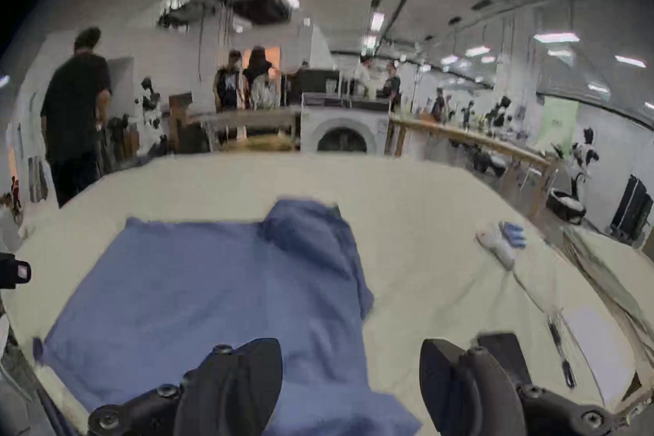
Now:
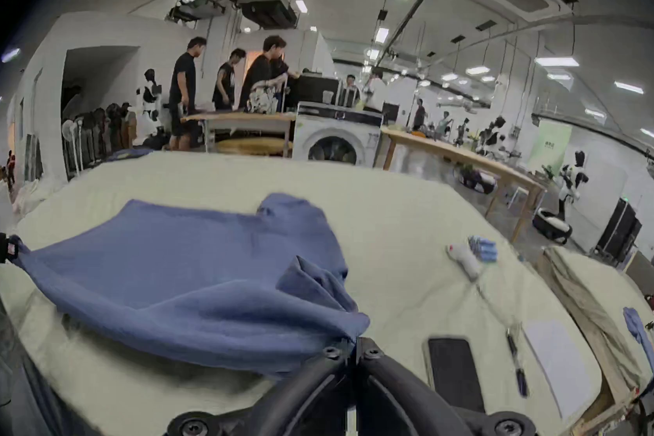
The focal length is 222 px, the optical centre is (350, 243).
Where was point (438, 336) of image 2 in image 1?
[486, 333]
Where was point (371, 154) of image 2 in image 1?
[381, 142]
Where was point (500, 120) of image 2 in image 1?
[506, 100]
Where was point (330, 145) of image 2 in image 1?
[339, 136]
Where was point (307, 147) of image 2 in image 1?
[315, 140]
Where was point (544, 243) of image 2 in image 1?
[561, 224]
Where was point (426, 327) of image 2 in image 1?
[470, 325]
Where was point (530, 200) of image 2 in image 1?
[542, 180]
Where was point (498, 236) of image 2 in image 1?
[523, 220]
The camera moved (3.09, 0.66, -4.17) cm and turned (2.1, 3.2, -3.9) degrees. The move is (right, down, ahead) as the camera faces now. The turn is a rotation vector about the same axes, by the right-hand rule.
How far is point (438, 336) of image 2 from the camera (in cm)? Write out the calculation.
Same point in image 1: (486, 333)
Lens distortion: too large to triangulate
Depth ≈ 31.7 cm
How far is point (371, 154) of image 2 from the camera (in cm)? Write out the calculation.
Same point in image 1: (381, 142)
Lens distortion: too large to triangulate
Depth ≈ 151.6 cm
